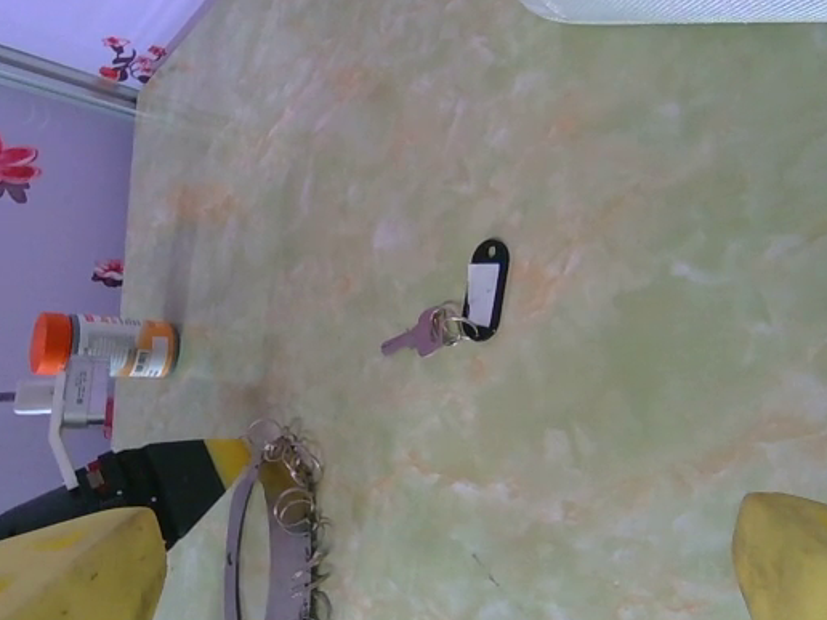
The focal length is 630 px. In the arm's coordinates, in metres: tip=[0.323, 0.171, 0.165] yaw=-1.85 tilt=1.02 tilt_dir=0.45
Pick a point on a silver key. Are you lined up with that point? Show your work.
Silver key: pixel (422, 337)
Where the gripper would land, going straight down: (807, 479)
Gap right in the image ~ -0.172 m
Gap up in the image ~ 0.069 m
Image right, in the arm's axes = (cos(yaw), sin(yaw)) = (cos(-1.85), sin(-1.85)) = (-0.276, -0.961)
Image up, in the arm's axes = (-sin(yaw), cos(yaw)) = (0.961, -0.276)
Move = gap right * image right + gap up * image up = -0.172 * (-0.276, -0.961) + 0.069 * (0.961, -0.276) = (0.114, 0.146) m
Target = tip + move = (0.323, 0.171) + (0.114, 0.146) = (0.437, 0.317) m
Length of the move = sqrt(0.114**2 + 0.146**2) = 0.185 m
Lined up (within 0.02 m)? 0.185 >= 0.02, so no
